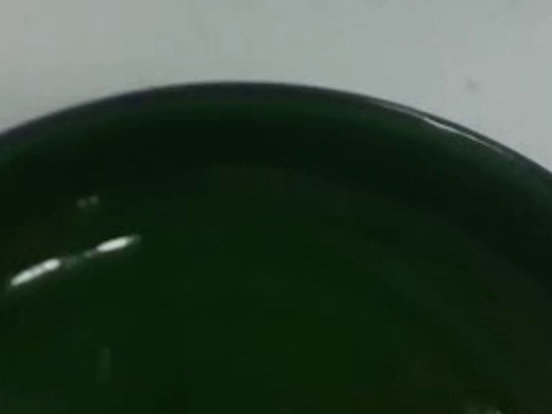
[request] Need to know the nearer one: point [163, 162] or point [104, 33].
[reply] point [163, 162]
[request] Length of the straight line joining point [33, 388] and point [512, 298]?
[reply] 10.8cm
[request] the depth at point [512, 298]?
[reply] 27.5cm
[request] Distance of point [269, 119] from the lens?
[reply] 27.4cm
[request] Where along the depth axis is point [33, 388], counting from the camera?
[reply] 27.2cm
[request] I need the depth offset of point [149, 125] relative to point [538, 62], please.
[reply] -4.5cm
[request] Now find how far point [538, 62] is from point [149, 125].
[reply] 10.6cm
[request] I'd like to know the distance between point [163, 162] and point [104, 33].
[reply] 6.1cm
